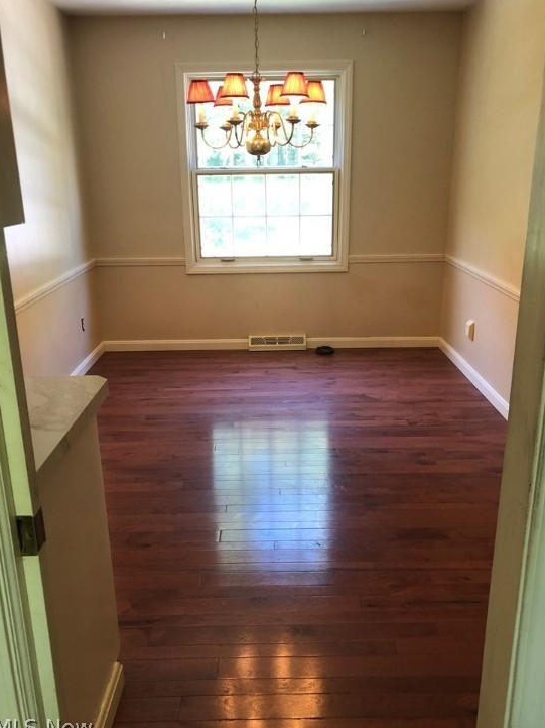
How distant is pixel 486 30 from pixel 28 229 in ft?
11.0

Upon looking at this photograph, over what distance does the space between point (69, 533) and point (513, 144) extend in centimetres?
339

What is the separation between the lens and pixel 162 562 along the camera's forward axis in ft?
7.90

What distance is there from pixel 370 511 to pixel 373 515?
0.04 meters

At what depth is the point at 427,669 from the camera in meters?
1.88

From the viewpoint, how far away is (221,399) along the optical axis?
162 inches

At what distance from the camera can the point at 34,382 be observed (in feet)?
5.30

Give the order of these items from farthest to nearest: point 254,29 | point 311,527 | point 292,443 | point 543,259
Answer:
point 254,29
point 292,443
point 311,527
point 543,259

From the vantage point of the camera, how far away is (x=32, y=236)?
145 inches

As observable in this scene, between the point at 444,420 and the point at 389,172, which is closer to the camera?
the point at 444,420

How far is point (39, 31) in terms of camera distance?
3.91 metres

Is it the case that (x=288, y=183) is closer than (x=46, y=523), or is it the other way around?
(x=46, y=523)

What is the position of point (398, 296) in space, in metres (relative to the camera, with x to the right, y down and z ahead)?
(1.11, -0.59, 5.15)

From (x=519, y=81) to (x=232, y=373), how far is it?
2783mm

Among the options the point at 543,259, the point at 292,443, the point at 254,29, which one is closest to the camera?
the point at 543,259

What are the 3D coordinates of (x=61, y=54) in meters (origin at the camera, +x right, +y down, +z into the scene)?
(-1.56, -2.29, 4.34)

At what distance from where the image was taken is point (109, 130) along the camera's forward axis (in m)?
4.73

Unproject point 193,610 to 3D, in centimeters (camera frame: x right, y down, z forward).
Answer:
(-28, 89, 214)

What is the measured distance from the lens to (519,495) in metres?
0.94

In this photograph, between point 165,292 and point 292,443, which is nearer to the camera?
point 292,443

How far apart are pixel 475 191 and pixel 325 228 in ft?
4.21

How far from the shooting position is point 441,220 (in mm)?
4957

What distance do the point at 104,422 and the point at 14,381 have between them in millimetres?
3009
